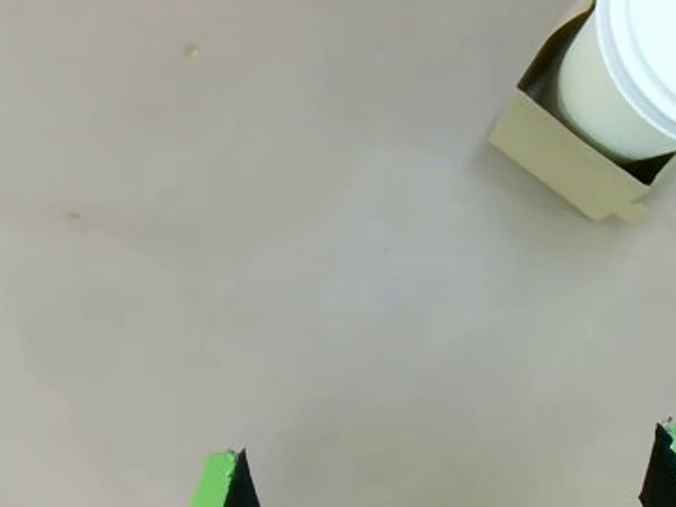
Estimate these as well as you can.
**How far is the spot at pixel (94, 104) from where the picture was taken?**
16.5 in

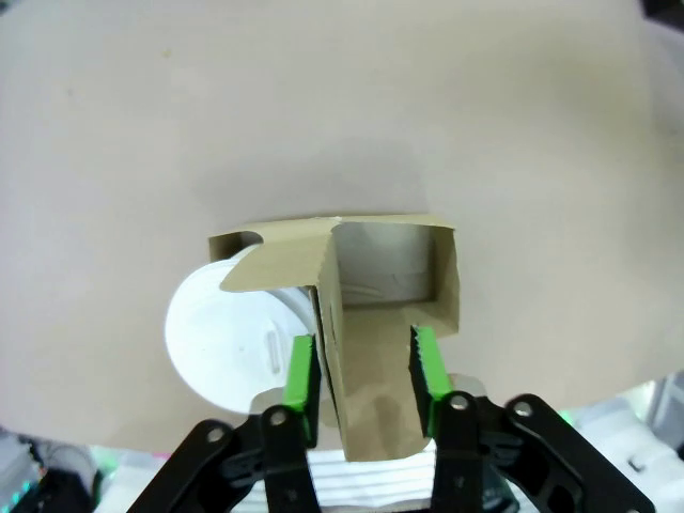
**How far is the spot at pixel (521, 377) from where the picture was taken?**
15.3 in

